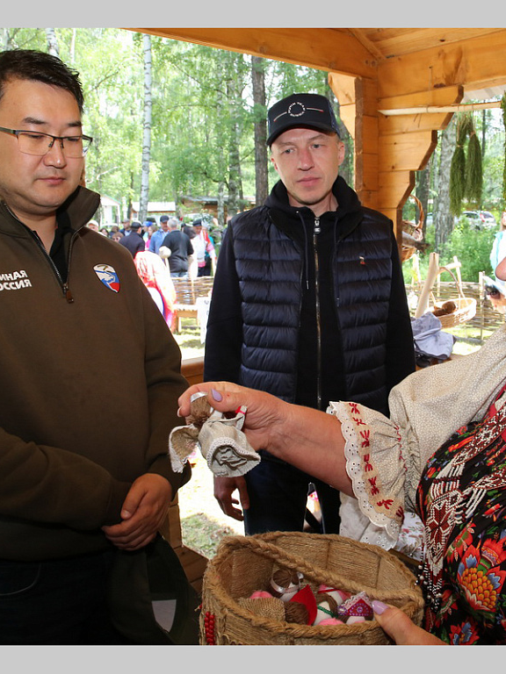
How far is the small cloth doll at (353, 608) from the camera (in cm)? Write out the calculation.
Endpoints: (337, 611), (373, 611)
Actual size ≈ 8.1 cm
Apparent size = 373 - 337 = 36 px
Focal length ≈ 590 px
Depth = focal length * actual size / apparent size = 590 * 8.1 / 36 = 132.8 cm
